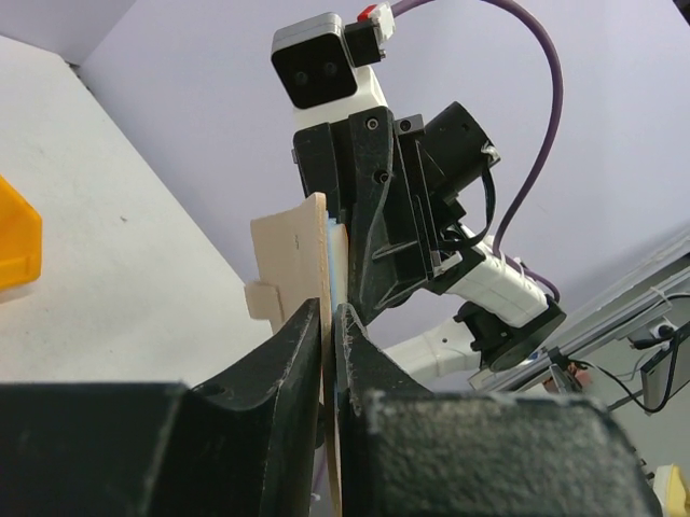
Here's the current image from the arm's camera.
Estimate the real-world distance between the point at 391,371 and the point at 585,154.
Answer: 84.7 cm
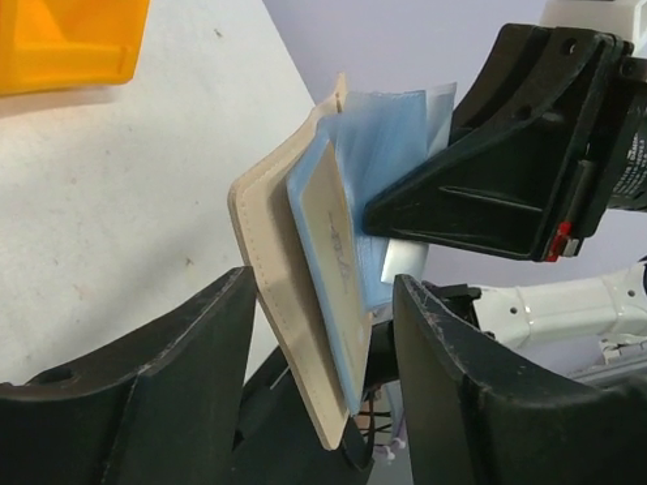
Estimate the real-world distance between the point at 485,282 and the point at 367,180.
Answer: 64.5 cm
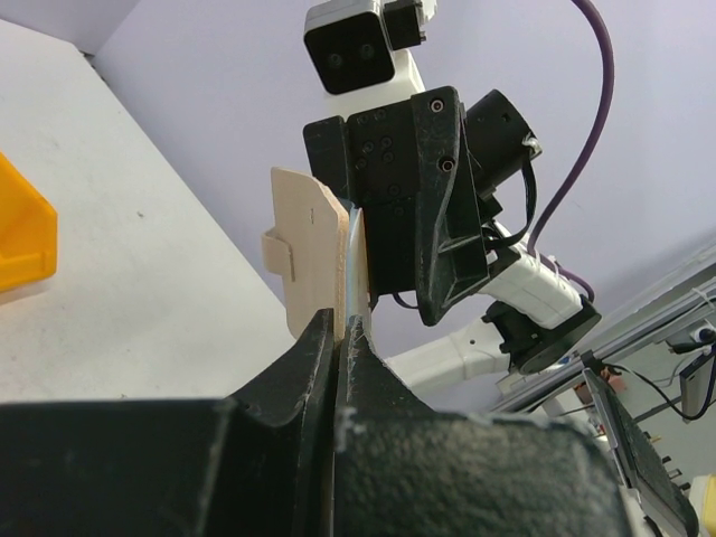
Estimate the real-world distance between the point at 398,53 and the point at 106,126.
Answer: 67.5 cm
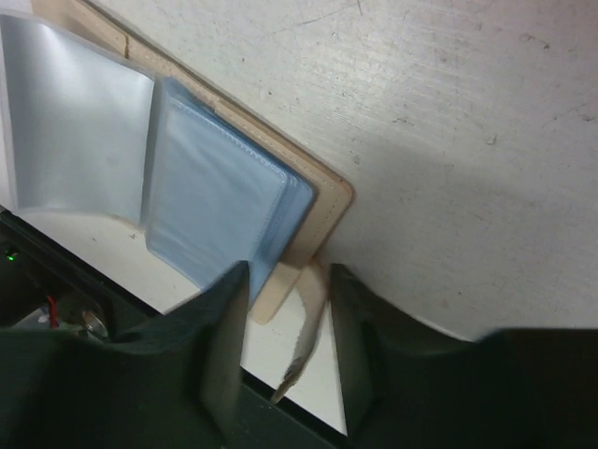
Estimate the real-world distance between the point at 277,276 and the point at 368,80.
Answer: 9.9 cm
